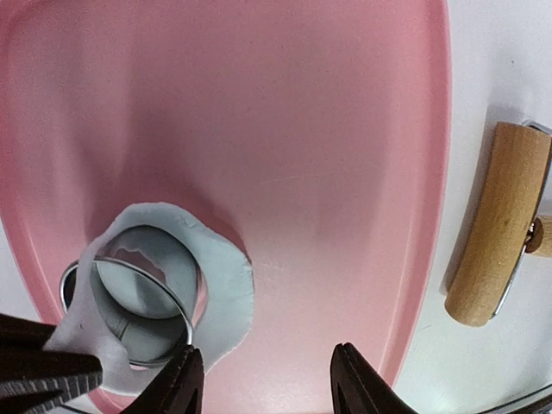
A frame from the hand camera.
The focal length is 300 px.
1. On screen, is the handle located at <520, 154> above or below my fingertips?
above
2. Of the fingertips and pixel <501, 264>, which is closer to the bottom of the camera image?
the fingertips
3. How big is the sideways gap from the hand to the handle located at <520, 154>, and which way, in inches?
4.4 right
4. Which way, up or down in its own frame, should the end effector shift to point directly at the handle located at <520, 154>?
up
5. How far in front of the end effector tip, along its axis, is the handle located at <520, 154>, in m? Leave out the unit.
0.039
